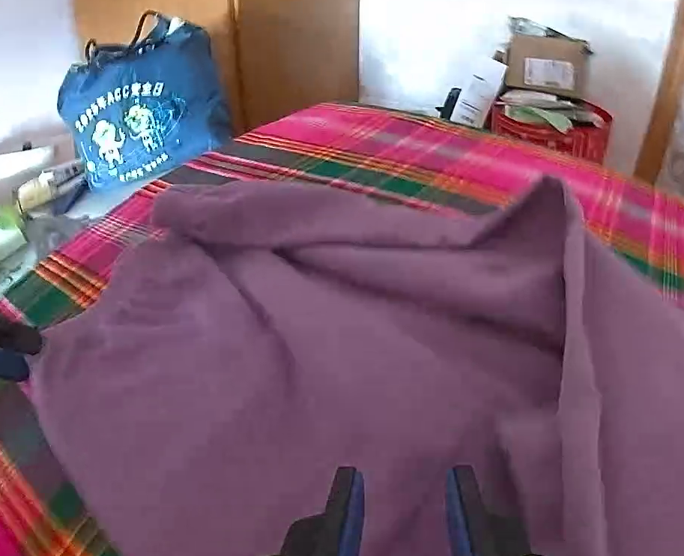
The front-to-back separation from the purple knit garment @ column 380, row 350 back to the blue printed bag @ column 140, row 110 is 0.52 m.
From the camera, the spot at column 651, row 170 is more distant than the spot at column 205, row 234 by 0.93 m.
The real-world distance between the blue printed bag @ column 140, row 110 and the purple knit garment @ column 380, row 350 is approximately 0.75 m.
Judging by eye, the spot at column 190, row 434 is 0.23 m from the camera.
